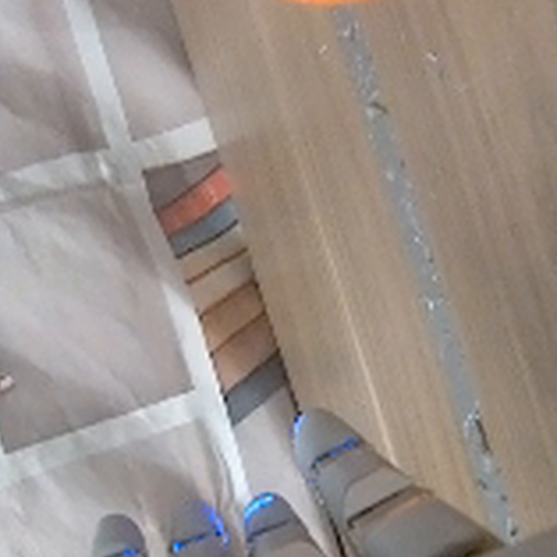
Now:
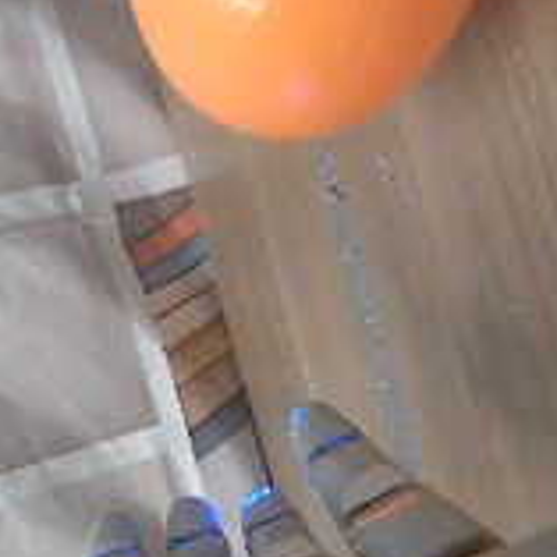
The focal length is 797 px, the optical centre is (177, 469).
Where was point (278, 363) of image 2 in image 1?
[316, 321]
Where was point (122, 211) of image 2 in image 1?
[151, 176]
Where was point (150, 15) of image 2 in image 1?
out of view
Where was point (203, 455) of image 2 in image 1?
[239, 420]
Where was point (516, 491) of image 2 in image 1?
out of view
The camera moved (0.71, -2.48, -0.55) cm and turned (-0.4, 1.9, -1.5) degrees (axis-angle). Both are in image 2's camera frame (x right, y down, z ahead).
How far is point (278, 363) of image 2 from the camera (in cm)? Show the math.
Same point in image 1: (316, 321)
Lens distortion: small, but non-square pixels can throw off triangulation
Depth ≈ 42.8 cm
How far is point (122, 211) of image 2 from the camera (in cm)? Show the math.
Same point in image 1: (151, 176)
Lens distortion: small, but non-square pixels can throw off triangulation
Depth ≈ 54.0 cm
